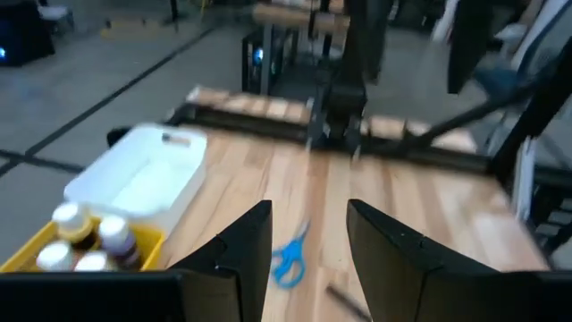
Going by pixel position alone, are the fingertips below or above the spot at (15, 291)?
Above.
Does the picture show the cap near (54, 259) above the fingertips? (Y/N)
N.
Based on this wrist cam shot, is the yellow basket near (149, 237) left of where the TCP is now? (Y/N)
Y.
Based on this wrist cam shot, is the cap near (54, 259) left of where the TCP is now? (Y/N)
Y.
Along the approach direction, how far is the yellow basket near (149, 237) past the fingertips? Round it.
23 centimeters.
